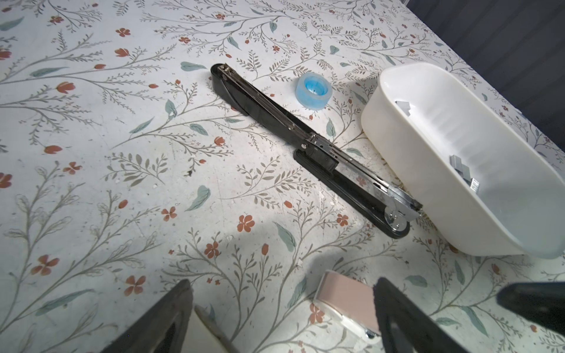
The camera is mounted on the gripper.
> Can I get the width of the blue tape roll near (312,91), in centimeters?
around 4.9 cm
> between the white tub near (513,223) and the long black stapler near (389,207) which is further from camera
the white tub
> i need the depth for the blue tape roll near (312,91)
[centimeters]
around 29.3 cm
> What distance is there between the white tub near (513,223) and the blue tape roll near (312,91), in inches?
around 12.1 in
